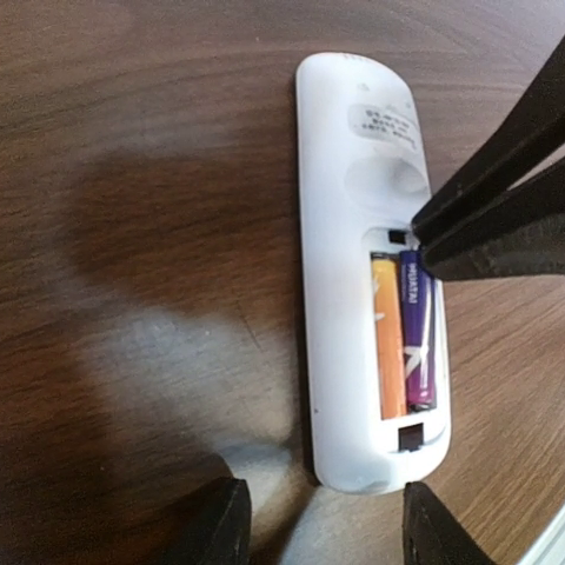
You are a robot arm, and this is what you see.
<question>Which half of the picture would contain the purple battery @ column 418, row 285, right or left, after a flip that keeps the top and bottom edges where they are?
A) right B) left</question>
<answer>B</answer>
<question>To tow the purple battery @ column 418, row 285 toward the nearer side edge of the picture, do you pull it left?
A) yes B) no</question>
<answer>B</answer>
<question>Turning the picture 90 degrees anticlockwise into portrait, which half would hold the orange-red battery @ column 384, row 265, the top or bottom?
A) bottom B) top</question>
<answer>B</answer>
